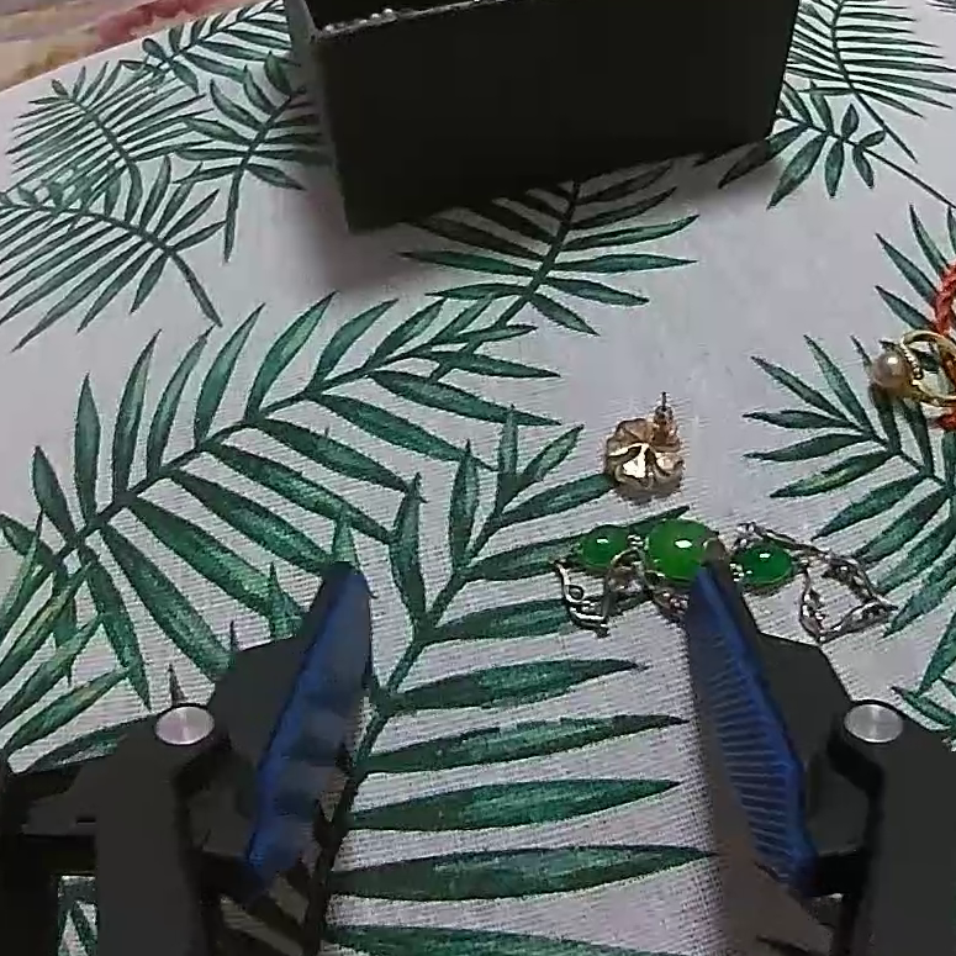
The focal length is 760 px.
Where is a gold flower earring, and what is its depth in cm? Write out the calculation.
Position in the image: (640, 457)
Edges: (627, 418), (665, 493)
Apparent span = sqrt((665 - 627)^2 + (493 - 418)^2) = 84 px
Physical span: about 1.6 cm
Depth = focal length * physical span / apparent span = 760 * 1.6 / 84 = 14.5 cm
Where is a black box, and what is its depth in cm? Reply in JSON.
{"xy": [545, 93], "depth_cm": 17.3}
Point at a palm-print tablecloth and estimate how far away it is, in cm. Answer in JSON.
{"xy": [64, 339], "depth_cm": 16.8}
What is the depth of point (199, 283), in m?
0.18
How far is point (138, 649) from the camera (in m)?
0.12
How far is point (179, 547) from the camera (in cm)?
13.3
